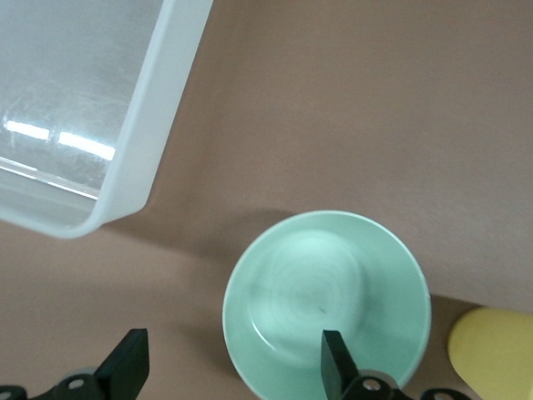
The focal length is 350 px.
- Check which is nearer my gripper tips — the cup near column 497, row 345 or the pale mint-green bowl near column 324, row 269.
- the pale mint-green bowl
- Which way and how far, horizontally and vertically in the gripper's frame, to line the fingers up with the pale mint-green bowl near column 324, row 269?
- 5.8 cm to the right and 2.3 cm up
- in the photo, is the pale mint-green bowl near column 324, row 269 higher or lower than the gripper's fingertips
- higher
